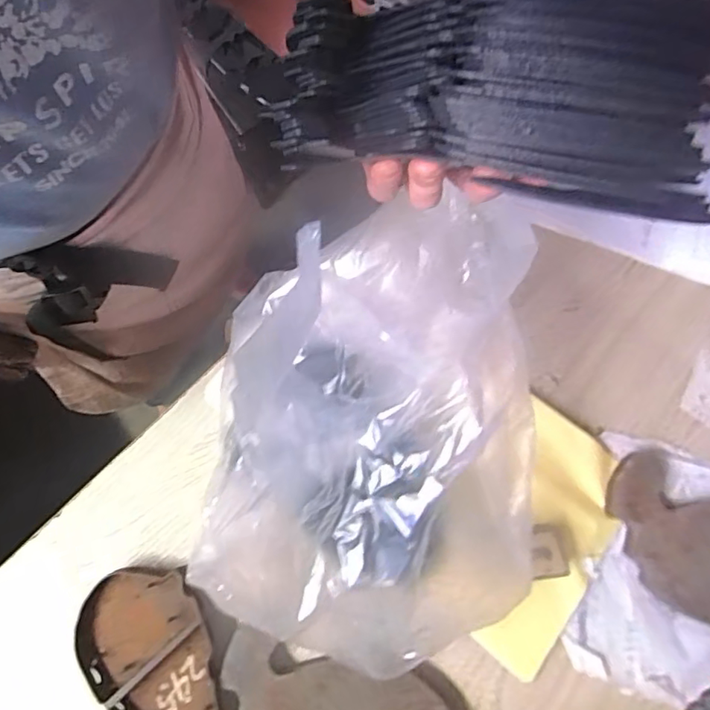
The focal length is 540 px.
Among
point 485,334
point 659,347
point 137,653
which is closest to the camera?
point 485,334

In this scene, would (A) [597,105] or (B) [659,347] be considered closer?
(A) [597,105]

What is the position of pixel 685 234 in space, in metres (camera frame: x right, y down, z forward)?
(0.328, -0.133, 0.612)

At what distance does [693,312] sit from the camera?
62.6cm

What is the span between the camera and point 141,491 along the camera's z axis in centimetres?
49.6

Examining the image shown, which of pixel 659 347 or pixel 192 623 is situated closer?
pixel 192 623

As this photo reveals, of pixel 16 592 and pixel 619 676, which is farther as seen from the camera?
pixel 619 676

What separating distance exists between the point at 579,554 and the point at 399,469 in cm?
29.2

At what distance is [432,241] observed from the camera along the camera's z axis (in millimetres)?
385

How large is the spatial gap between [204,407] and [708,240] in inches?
21.10

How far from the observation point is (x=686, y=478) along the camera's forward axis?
0.585m

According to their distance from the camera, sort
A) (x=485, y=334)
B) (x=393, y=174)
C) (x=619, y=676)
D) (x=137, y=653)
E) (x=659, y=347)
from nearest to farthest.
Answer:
(x=393, y=174)
(x=485, y=334)
(x=137, y=653)
(x=619, y=676)
(x=659, y=347)

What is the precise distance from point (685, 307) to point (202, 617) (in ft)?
1.819

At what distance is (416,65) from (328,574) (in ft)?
0.909

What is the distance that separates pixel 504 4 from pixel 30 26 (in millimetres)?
195

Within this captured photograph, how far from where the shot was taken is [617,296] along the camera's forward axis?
2.023ft

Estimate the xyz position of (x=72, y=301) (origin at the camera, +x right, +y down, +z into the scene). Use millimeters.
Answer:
(-219, -42, 381)

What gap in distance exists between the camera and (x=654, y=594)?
54.6cm

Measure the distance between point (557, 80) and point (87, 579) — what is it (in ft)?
1.689

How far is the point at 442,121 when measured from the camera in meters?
0.232

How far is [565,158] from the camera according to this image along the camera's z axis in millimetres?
216

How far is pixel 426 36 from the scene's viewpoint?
235mm

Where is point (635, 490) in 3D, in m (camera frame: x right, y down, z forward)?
(0.233, 0.108, 0.550)
